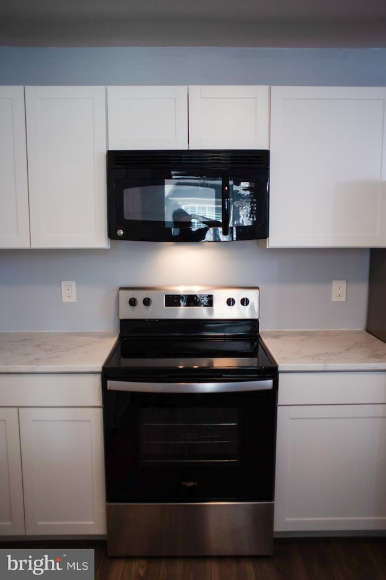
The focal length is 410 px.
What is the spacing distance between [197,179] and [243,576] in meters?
1.74

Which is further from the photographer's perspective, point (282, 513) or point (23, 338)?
point (23, 338)

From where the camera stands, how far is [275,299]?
2309 millimetres

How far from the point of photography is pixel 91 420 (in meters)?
1.81

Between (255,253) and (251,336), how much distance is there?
454 mm

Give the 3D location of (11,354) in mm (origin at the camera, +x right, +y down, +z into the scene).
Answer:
(-845, 302, 1919)

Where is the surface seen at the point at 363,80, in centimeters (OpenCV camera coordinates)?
(91, -112, 220)

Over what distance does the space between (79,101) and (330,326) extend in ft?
5.72

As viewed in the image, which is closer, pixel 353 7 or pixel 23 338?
pixel 353 7

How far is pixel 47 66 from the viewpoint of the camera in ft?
7.11

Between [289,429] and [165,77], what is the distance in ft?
6.11

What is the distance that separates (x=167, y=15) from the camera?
184 centimetres

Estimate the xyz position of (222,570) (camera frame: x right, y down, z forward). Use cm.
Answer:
(13, 121, 178)

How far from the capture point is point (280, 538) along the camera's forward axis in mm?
1973

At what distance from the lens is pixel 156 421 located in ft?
5.86

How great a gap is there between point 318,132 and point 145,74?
958mm

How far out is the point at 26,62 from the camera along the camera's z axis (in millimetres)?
2164

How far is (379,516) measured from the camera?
1.89 meters

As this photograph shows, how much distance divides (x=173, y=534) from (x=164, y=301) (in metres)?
1.09

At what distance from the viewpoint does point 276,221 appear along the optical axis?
6.47 ft

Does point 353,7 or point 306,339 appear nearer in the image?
point 353,7
